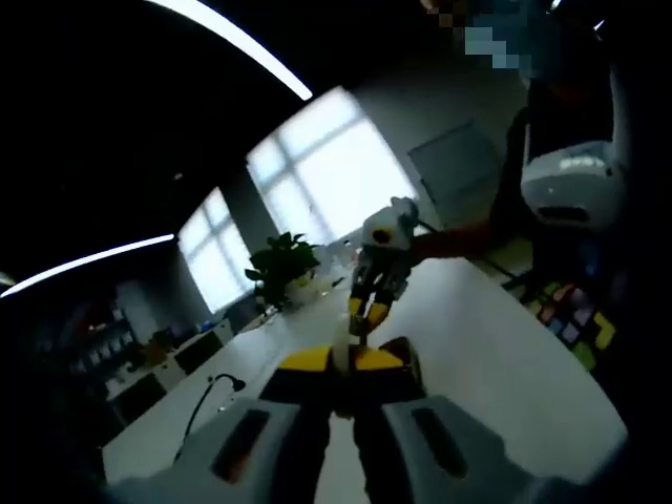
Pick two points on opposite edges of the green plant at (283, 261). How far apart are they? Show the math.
Actual span ≈ 35.0 cm
Opposite edges: (256, 294), (301, 240)
Span in the image = √((301 - 256)² + (294 - 240)²) = 70 px
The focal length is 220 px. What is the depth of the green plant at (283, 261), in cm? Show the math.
Distance from the camera = focal length · actual span / span in the image = 220 · 35.0 / 70 = 110.0 cm
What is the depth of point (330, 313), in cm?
68.6
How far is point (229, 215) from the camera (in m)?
2.971
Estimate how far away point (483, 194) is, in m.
1.992
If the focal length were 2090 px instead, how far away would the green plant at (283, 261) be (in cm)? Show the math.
Distance from the camera = focal length · actual span / span in the image = 2090 · 35.0 / 70 = 1045.0 cm
